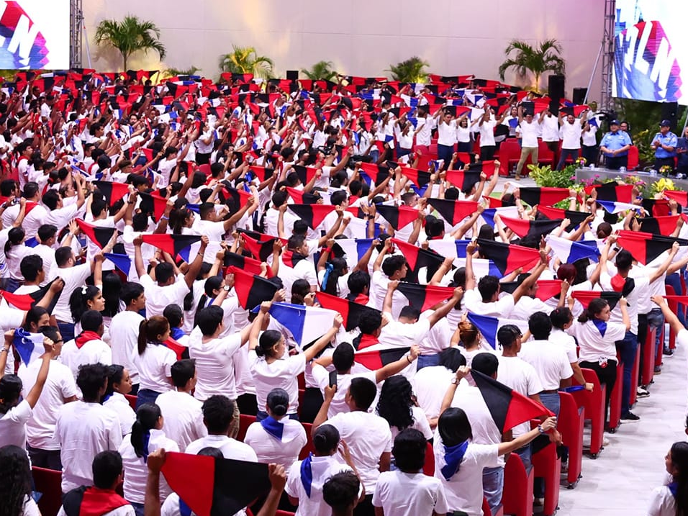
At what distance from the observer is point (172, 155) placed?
18.1 m

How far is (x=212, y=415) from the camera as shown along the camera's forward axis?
21.8 ft

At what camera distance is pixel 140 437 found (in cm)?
684

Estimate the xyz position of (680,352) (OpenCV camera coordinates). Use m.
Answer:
(3.74, 1.05, 14.03)

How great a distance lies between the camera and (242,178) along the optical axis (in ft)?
54.6

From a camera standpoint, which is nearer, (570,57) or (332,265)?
(332,265)

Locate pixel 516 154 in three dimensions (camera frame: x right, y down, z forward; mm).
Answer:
(3498, -2104, 25677)

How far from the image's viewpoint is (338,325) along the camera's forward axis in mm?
9030

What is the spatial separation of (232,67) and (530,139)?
12.0m

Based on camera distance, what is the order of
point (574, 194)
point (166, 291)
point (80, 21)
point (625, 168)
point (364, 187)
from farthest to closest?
point (80, 21)
point (625, 168)
point (574, 194)
point (364, 187)
point (166, 291)

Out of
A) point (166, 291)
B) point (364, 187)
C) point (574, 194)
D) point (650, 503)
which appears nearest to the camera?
point (650, 503)

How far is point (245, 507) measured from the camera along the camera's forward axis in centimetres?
597

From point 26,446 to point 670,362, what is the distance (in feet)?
26.3

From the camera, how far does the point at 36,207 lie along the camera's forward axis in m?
12.7

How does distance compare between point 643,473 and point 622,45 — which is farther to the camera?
point 622,45

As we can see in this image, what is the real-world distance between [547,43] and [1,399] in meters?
29.2

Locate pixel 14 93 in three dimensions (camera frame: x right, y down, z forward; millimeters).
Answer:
(-6243, -3109, 24178)

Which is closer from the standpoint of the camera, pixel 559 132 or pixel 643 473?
pixel 643 473

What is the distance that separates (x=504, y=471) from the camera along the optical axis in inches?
320

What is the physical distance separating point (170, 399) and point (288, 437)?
0.71 metres

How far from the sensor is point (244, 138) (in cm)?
2189

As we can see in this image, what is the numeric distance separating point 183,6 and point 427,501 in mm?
30019

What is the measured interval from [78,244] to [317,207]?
247cm
